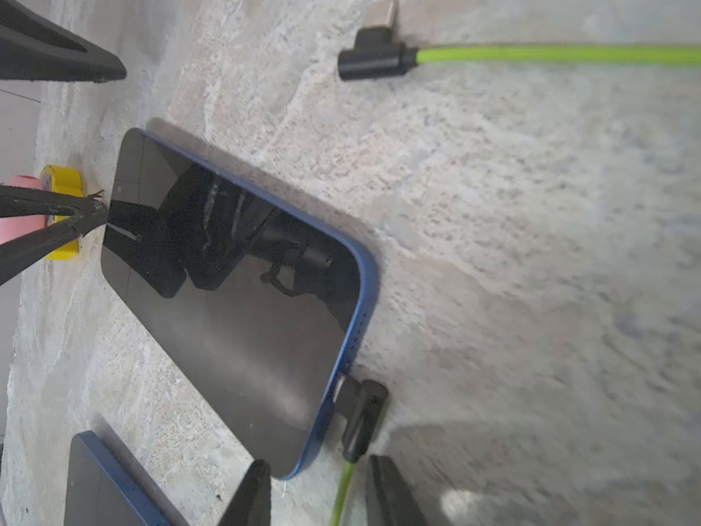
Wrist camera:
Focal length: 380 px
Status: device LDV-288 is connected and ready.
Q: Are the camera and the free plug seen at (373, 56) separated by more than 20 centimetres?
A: No.
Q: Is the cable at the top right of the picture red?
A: No, it is bright green.
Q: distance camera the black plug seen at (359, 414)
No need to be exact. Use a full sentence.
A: The distance from the camera to the black plug seen at (359, 414) is 10 centimetres.
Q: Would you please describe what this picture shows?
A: The picture shows a blue-edged smartphone with a dark screen on a mottled grey surface, with green cables with black connectors, part of another blue-edged device, yellow and pink objects, and black gripper parts nearby.
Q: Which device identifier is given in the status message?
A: LDV-288
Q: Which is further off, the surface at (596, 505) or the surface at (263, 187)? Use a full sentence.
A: In terms of distance to the camera, between the surface at (596, 505) and the surface at (263, 187) the larger belongs to the surface at (263, 187).
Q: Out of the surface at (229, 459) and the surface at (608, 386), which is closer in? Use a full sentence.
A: The surface at (229, 459) and the surface at (608, 386) differ in depth, and the closer of them is the surface at (608, 386).
